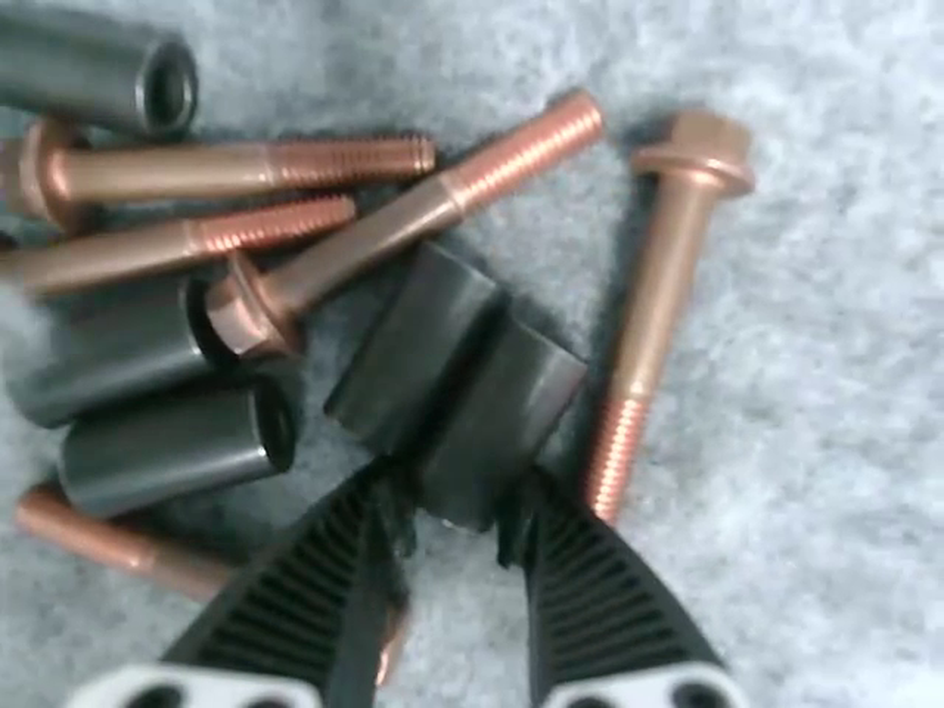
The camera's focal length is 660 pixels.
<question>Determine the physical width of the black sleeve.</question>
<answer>0.017 meters</answer>
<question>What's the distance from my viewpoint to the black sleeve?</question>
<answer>0.116 meters</answer>
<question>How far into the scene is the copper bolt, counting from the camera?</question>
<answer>0.118 meters</answer>
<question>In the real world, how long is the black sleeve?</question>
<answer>0.036 meters</answer>
